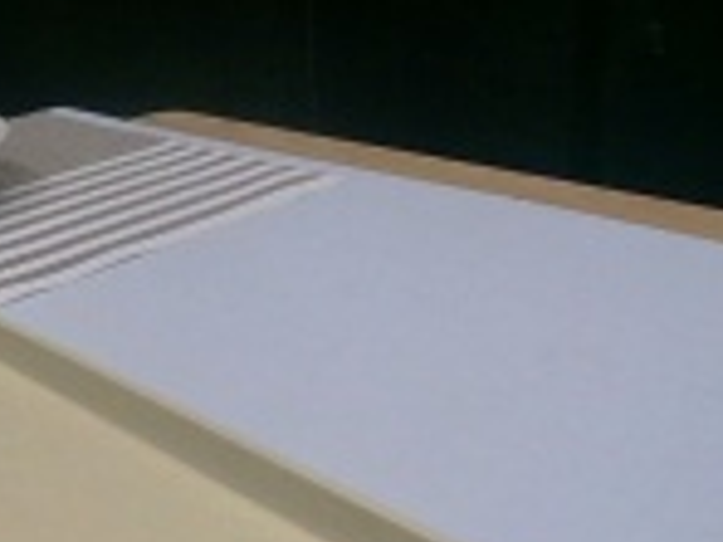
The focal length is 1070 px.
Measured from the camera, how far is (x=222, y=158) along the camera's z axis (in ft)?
2.06

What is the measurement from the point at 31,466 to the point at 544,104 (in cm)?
124.0

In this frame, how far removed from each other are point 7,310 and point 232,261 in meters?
0.10

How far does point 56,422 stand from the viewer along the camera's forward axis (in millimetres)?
329

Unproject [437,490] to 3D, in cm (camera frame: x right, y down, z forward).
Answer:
(2.0, 6.2, 30.0)

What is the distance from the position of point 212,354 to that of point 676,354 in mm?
162

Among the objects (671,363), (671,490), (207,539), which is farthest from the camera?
(671,363)

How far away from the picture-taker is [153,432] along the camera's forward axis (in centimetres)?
31.4

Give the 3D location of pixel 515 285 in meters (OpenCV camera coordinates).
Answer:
(0.061, 0.007, 0.441)

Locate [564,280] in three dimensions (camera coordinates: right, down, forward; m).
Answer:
(0.081, 0.005, 0.444)

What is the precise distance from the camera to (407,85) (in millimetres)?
1482

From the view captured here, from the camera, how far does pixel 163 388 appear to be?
1.171ft

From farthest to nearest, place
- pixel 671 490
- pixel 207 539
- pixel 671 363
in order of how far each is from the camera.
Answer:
pixel 671 363, pixel 671 490, pixel 207 539

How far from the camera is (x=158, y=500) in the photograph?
0.29 meters

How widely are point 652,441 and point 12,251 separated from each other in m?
0.30

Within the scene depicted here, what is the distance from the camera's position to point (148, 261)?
0.47 meters

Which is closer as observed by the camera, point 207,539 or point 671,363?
point 207,539

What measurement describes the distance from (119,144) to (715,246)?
0.36 metres

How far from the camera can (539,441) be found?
0.33 m

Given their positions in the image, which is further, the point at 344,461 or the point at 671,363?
the point at 671,363

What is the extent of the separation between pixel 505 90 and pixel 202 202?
97.7 centimetres

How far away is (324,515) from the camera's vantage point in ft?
0.88
